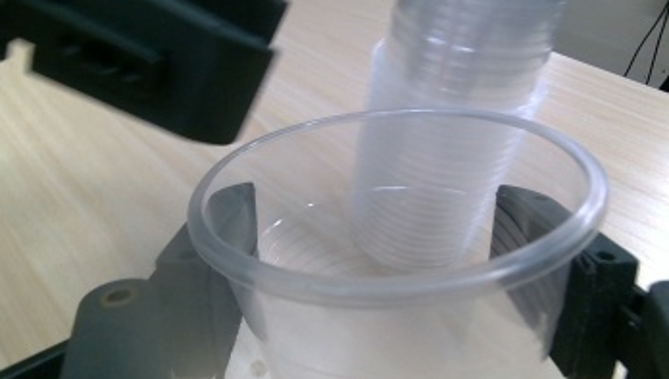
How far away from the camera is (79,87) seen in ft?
0.248

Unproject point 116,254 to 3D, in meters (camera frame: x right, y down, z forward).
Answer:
(-0.102, 0.031, 0.195)

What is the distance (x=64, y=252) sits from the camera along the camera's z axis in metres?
0.194

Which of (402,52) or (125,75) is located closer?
(125,75)

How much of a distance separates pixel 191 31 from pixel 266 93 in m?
0.255

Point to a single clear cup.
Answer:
[402,276]

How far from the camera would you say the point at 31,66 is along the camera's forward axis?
0.244 feet

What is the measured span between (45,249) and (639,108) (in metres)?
0.452

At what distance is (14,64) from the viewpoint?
1.041 feet

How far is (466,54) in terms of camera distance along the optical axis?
0.453ft

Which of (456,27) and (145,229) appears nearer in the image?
(456,27)

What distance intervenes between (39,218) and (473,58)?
0.700 feet

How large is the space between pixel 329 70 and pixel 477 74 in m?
0.236

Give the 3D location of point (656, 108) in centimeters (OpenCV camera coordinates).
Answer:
(28.9, -7.3, 37.0)

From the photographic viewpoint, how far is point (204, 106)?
3.19 inches

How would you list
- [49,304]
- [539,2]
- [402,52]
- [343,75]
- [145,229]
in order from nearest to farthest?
[539,2], [402,52], [49,304], [145,229], [343,75]

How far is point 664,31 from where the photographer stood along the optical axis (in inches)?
46.78

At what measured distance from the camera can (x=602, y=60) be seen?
1.323 m
